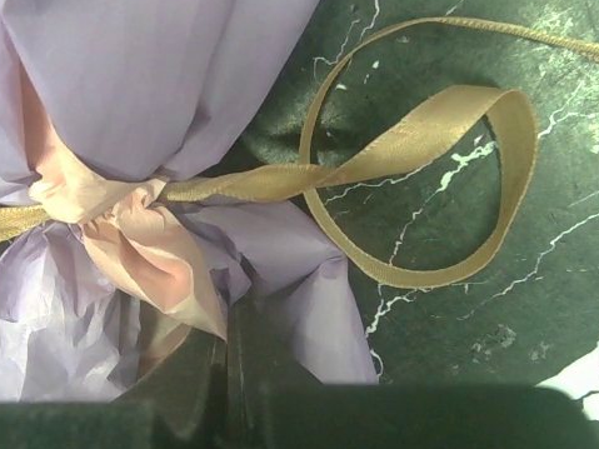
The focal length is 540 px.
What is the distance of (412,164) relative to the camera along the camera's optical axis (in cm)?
12.8

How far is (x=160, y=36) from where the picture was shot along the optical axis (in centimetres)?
8.0

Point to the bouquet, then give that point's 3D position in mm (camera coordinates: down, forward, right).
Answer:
[81, 34], at (-27, 74, -31)

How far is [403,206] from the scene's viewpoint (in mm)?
137

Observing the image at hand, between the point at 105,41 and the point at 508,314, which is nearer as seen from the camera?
the point at 105,41

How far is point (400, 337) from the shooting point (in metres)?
0.148

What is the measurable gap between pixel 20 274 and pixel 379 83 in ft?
0.298

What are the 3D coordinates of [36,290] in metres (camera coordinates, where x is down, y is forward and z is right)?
(0.014, 0.107, -0.055)

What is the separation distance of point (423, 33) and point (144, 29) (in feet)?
0.227

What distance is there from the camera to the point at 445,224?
0.136 metres

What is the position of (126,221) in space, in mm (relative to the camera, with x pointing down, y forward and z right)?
(0, 105, -35)

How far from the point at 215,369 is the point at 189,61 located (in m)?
0.051

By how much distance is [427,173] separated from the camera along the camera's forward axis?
0.437ft

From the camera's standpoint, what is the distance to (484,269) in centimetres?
13.7

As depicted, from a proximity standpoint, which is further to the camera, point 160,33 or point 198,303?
point 198,303

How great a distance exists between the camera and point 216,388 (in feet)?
0.270

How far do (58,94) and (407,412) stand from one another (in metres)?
0.069

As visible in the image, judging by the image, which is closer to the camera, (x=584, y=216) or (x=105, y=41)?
(x=105, y=41)
